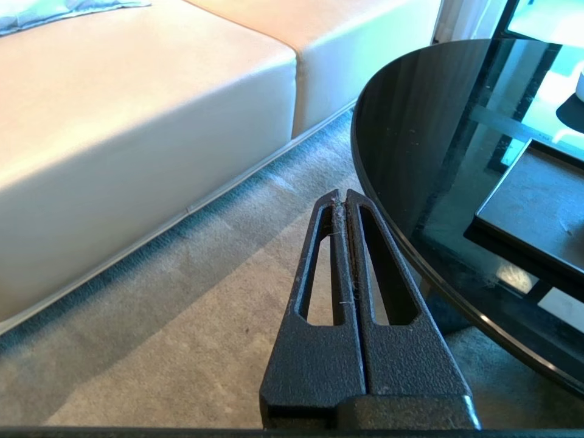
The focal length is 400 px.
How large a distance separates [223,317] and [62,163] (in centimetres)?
45.4

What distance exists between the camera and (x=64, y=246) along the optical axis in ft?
2.315

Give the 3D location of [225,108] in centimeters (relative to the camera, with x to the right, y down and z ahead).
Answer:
(-13.7, -22.8, 84.1)

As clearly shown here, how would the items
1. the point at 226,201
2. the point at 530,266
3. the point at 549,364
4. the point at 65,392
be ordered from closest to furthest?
the point at 549,364 < the point at 530,266 < the point at 65,392 < the point at 226,201

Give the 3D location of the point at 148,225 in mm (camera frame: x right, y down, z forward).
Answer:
(-298, 14, 851)

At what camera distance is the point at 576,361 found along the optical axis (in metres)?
0.387

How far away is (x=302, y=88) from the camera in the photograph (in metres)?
1.034

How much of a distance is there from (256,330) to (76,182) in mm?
460

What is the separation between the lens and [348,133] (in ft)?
4.569

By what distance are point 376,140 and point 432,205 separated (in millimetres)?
158

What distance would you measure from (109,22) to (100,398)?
2.627ft

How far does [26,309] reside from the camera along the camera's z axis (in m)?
0.730

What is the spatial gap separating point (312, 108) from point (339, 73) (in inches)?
4.99

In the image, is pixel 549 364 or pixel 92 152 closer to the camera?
pixel 549 364

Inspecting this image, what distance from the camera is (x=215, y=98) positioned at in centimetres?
79.9

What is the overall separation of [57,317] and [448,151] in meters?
0.854

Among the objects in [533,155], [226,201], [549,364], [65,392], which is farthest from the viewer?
[226,201]

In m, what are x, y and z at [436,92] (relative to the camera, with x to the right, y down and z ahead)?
(0.278, -0.242, 0.761)

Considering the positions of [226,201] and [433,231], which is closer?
[433,231]

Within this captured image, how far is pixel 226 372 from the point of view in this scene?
807 millimetres

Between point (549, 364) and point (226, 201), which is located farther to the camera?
point (226, 201)

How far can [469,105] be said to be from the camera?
73.4 centimetres

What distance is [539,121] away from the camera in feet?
2.323
